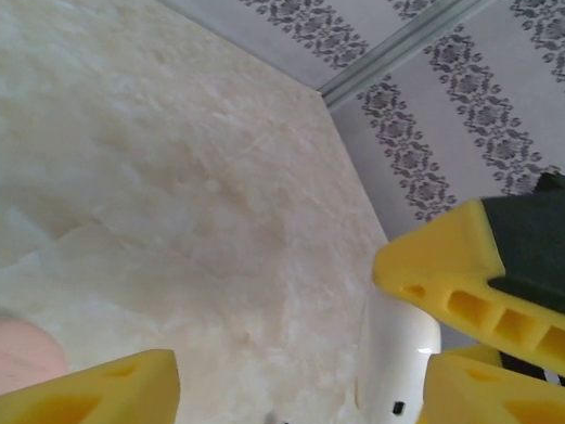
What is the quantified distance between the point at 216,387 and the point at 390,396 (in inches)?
6.37

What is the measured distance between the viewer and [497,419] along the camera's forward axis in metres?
0.063

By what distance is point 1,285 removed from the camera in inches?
7.78

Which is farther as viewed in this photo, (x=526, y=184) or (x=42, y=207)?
(x=526, y=184)

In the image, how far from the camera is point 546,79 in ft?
1.949

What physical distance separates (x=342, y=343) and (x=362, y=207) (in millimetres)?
263

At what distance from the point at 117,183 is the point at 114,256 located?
0.174ft

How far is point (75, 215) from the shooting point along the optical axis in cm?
24.5

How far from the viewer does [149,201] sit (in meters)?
0.295

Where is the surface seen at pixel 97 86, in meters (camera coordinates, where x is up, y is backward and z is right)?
(0.090, -0.309, -0.132)

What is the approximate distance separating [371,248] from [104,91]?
0.384 m

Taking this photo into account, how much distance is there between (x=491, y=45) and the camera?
2.090ft

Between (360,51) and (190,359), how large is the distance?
59.8cm

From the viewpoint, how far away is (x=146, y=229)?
0.282 meters

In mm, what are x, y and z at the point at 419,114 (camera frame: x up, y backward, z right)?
(161, -696, 225)

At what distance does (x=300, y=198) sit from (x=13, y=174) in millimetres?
297

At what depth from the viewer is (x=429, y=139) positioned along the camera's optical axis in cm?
68.4

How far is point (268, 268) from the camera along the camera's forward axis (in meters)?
0.367

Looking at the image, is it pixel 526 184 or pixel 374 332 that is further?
pixel 526 184

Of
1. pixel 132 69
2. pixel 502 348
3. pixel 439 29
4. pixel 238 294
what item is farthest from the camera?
pixel 439 29

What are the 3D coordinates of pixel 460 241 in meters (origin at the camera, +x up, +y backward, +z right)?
(-0.008, -0.119, 0.051)

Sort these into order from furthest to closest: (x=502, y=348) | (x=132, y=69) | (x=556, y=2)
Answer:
(x=556, y=2) → (x=132, y=69) → (x=502, y=348)

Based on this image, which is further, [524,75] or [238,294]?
[524,75]
